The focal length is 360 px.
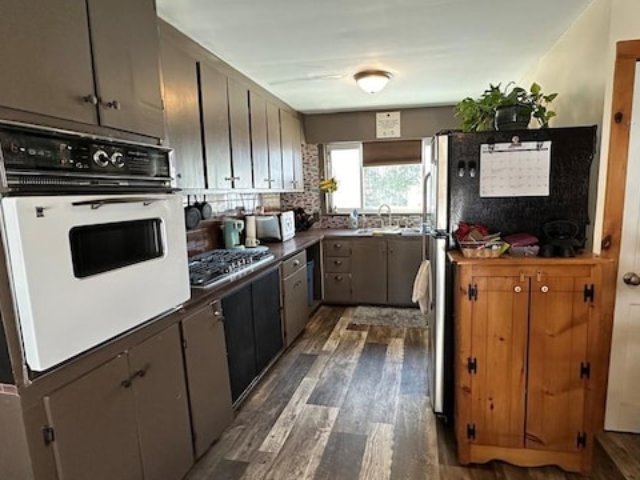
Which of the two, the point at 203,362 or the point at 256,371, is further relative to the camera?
the point at 256,371

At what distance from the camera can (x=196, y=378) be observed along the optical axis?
1.82m

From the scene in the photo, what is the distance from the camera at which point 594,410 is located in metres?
1.53

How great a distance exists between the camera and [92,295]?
1228 mm

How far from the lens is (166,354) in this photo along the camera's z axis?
1.61 metres

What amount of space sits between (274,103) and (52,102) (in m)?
2.56

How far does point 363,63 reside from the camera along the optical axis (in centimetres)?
269

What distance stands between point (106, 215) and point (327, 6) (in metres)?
1.48

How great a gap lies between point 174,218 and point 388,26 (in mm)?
1623

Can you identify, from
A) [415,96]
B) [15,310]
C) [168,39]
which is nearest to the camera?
[15,310]

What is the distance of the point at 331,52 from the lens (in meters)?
2.49

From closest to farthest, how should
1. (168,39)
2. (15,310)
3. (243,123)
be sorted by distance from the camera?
(15,310) < (168,39) < (243,123)

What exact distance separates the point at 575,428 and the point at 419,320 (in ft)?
6.93

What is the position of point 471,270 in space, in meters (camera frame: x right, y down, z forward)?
(0.70, 0.14, 1.58)

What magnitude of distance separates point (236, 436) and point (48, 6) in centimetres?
208

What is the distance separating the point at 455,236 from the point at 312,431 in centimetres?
138

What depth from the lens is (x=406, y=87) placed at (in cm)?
328

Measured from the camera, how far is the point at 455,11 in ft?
6.19

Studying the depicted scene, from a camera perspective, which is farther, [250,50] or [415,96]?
[415,96]

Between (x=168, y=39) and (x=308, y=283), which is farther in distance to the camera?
(x=308, y=283)

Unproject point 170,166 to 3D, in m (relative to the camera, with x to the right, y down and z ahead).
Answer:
(-0.65, -0.33, 1.66)

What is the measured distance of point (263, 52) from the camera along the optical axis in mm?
2509

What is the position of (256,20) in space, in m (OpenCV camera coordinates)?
(-0.34, -1.22, 2.04)
